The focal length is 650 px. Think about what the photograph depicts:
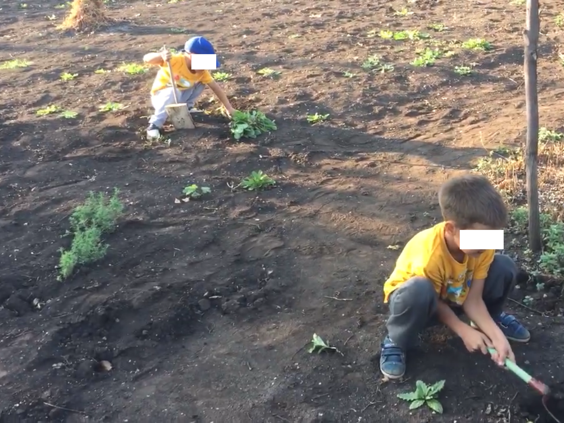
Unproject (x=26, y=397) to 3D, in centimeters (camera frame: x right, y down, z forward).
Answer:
(-127, 92, 329)

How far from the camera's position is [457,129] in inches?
248

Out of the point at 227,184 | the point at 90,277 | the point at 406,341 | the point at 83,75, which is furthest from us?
the point at 83,75

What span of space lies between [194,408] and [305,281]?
118cm

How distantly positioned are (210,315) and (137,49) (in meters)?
6.76

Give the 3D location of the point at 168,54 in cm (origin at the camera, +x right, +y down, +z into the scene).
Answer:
(-113, -156, 652)

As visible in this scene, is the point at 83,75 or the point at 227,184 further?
the point at 83,75

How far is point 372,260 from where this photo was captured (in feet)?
13.9

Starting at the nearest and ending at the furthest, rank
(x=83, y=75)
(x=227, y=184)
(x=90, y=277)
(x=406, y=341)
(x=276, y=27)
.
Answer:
(x=406, y=341) < (x=90, y=277) < (x=227, y=184) < (x=83, y=75) < (x=276, y=27)

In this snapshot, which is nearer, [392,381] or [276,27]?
[392,381]

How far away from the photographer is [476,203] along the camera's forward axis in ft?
9.02

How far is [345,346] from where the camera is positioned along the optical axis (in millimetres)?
3477

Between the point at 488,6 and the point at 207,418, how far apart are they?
9936 mm

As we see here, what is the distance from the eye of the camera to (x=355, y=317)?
369 centimetres

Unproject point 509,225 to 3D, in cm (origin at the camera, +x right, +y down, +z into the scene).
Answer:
(156, 9, 435)

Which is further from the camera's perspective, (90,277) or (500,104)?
(500,104)

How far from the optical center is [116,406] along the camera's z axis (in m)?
3.23

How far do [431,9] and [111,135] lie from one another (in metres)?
6.89

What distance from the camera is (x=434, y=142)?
19.8 feet

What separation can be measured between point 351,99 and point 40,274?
13.2 feet

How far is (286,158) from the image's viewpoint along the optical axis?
19.3 ft

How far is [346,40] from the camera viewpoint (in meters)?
9.34

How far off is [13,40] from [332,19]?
202 inches
